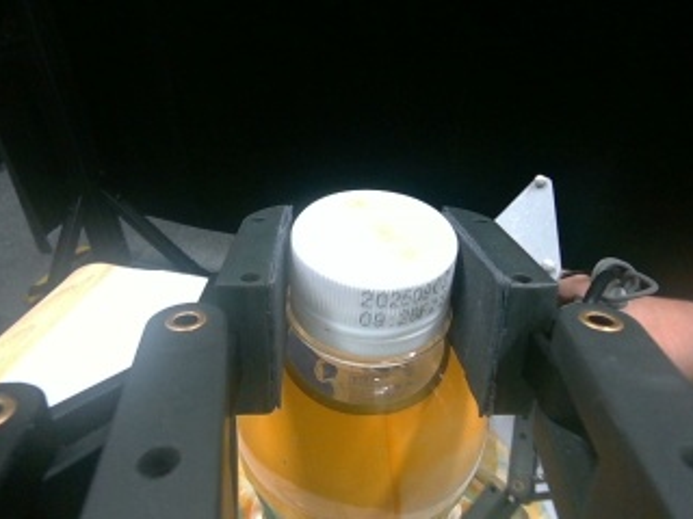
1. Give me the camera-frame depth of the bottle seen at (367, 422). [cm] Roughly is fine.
approximately 9 centimeters
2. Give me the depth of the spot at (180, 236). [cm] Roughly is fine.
approximately 161 centimeters
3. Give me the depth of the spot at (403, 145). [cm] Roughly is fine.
approximately 114 centimeters
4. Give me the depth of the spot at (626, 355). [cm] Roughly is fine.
approximately 7 centimeters
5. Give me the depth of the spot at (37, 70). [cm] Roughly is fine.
approximately 114 centimeters
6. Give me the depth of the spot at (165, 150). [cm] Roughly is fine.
approximately 137 centimeters
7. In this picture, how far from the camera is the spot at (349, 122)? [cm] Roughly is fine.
approximately 116 centimeters
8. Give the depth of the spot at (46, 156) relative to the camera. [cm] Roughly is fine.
approximately 126 centimeters
